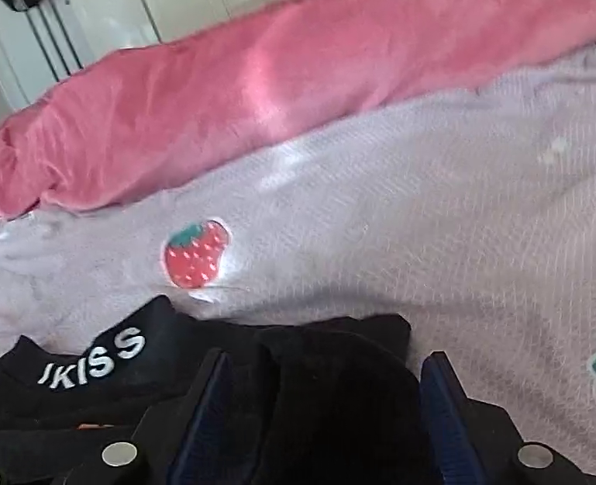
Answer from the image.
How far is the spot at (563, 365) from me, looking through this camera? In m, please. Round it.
0.18 m
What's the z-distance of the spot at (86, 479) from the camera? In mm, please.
68 mm
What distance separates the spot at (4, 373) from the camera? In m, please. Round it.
0.30 m
